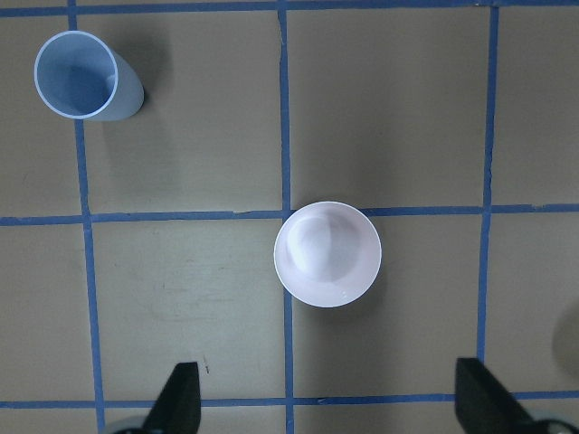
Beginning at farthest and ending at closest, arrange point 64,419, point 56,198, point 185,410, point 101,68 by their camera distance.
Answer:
1. point 64,419
2. point 56,198
3. point 101,68
4. point 185,410

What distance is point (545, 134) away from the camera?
19.49 inches

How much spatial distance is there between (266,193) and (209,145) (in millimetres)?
88

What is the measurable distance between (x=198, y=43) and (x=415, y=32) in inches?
9.82

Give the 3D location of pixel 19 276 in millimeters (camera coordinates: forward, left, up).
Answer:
(512, 333, -70)

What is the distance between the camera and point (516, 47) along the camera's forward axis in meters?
0.483

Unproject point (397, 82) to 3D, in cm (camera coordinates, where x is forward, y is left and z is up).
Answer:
(48.7, -12.3, 15.8)

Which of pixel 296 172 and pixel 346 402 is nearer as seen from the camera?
pixel 296 172

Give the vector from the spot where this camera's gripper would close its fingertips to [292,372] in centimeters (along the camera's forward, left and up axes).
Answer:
(36.7, 1.1, -13.5)

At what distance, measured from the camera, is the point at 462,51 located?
1.586 ft

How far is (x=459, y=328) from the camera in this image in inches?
20.55

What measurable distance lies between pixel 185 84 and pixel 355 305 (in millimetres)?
333

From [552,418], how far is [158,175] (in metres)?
0.582

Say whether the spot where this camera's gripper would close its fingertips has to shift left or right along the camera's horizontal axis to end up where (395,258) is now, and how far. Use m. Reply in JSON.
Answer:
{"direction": "right", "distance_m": 0.114}

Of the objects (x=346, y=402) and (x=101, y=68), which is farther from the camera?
(x=346, y=402)

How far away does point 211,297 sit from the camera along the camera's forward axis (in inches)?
20.31

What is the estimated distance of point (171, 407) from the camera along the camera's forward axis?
0.116 metres

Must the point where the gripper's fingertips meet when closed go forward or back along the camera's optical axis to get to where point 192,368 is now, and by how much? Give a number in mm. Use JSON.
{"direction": "back", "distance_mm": 18}

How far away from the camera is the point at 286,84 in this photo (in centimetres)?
48.7

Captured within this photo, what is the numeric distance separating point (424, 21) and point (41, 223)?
1.675ft

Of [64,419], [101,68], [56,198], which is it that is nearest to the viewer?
[101,68]

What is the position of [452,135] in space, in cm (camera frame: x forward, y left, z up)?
(49.5, -19.0, 9.9)

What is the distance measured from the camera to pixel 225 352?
0.524 m

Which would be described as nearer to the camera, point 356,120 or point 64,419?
point 356,120

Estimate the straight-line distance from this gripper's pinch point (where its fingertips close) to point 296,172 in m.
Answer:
0.357

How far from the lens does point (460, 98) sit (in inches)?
19.28

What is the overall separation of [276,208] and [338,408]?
26.7 centimetres
